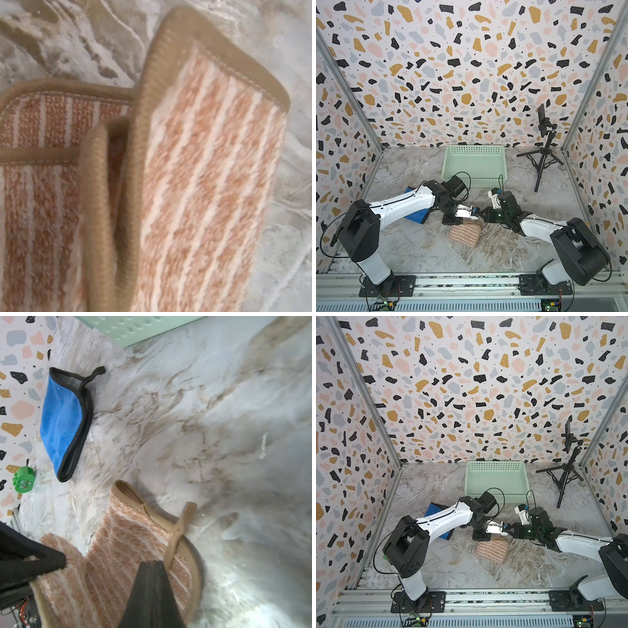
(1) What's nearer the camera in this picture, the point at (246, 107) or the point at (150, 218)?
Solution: point at (150, 218)
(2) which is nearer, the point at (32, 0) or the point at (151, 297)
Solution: point at (151, 297)
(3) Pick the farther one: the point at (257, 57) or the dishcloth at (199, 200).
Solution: point at (257, 57)
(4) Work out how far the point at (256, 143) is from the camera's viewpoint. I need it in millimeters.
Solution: 147
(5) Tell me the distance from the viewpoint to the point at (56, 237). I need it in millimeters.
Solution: 135
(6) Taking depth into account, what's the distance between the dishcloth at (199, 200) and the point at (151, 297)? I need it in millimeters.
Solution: 39
